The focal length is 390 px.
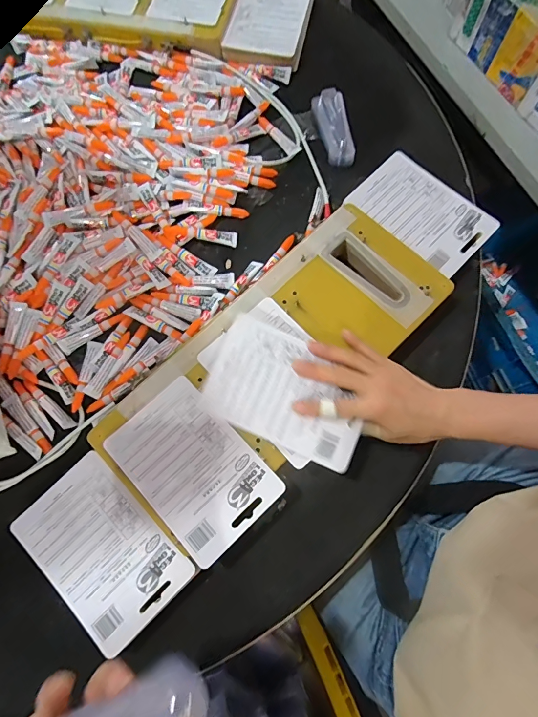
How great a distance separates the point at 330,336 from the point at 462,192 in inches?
11.28

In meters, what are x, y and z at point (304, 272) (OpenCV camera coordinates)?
(0.042, -0.100, 0.461)

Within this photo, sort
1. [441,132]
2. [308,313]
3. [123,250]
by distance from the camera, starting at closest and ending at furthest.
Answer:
[308,313] → [123,250] → [441,132]

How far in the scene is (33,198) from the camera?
1.692ft

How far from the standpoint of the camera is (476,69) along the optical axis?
1.966ft

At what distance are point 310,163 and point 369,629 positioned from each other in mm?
591

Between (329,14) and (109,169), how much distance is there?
0.443 meters

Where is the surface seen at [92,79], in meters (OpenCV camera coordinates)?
(-0.271, -0.427, 0.602)

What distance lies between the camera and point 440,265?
0.479 m

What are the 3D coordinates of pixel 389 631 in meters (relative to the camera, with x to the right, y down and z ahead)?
(0.132, 0.299, 0.423)

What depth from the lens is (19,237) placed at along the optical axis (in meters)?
0.503

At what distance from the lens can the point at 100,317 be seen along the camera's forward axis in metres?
0.482

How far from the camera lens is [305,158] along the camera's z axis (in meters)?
0.554

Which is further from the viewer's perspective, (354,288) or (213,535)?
(354,288)

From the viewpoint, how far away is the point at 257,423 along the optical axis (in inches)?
15.58

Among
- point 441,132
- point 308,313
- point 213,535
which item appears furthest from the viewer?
point 441,132

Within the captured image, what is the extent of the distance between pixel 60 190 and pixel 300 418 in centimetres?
44.0

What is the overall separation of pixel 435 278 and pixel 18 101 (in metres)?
0.653

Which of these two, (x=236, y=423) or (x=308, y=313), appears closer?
(x=236, y=423)

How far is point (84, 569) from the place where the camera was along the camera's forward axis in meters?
0.381

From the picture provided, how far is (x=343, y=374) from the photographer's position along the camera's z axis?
1.311 ft

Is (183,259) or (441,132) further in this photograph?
(441,132)

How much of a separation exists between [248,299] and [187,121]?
30.8 cm
